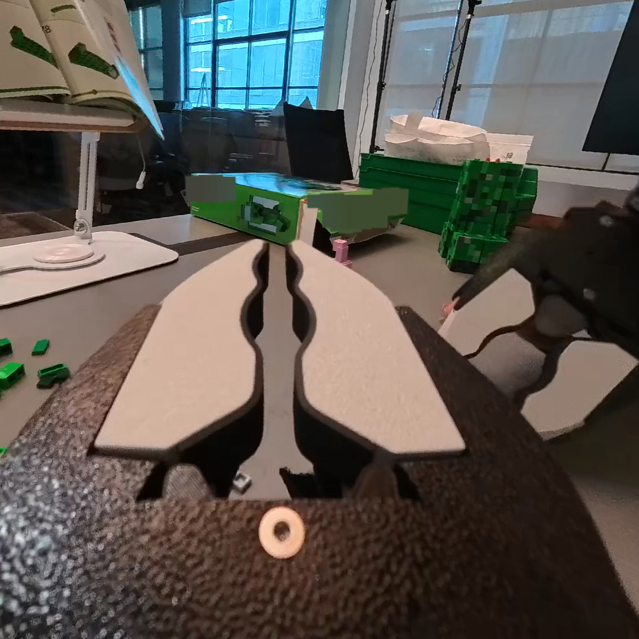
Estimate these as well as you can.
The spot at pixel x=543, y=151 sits 367.0 cm from the camera.
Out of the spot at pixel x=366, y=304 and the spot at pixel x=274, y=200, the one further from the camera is the spot at pixel x=274, y=200.
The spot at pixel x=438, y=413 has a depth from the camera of 7.5 cm.
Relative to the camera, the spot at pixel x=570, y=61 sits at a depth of 332.6 cm.
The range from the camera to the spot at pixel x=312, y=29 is 425.4 cm.
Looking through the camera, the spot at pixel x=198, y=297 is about 9.5 cm away.
